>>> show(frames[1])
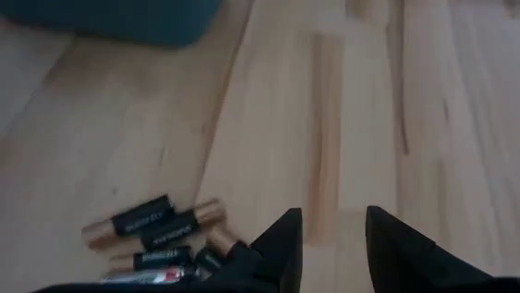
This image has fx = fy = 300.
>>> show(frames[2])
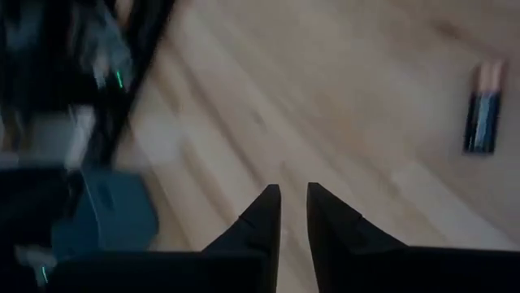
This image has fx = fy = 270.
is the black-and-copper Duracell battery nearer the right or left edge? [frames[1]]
left
